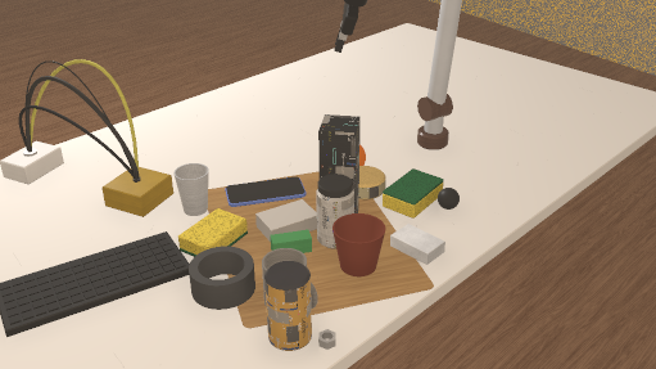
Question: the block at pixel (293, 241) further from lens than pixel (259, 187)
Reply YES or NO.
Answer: NO

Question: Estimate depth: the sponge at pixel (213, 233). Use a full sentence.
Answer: Along the camera's viewing axis, the sponge at pixel (213, 233) is 1.26 metres out.

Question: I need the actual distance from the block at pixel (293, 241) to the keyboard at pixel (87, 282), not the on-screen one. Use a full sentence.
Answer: As the crow flies, the block at pixel (293, 241) to the keyboard at pixel (87, 282) is 0.35 metres.

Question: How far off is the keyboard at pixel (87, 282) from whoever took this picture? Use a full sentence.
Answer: From the viewpoint of this photo, the keyboard at pixel (87, 282) is 1.17 metres away.

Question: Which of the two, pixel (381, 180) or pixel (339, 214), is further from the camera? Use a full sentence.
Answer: In this photo, of pixel (381, 180) and pixel (339, 214), the more distant one is pixel (381, 180).

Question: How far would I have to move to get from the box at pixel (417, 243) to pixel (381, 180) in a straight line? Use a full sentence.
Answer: A string stretched from the box at pixel (417, 243) to pixel (381, 180) would measure 0.21 metres.

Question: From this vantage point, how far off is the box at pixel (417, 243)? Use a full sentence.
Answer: In this image, the depth of the box at pixel (417, 243) is roughly 1.24 metres.

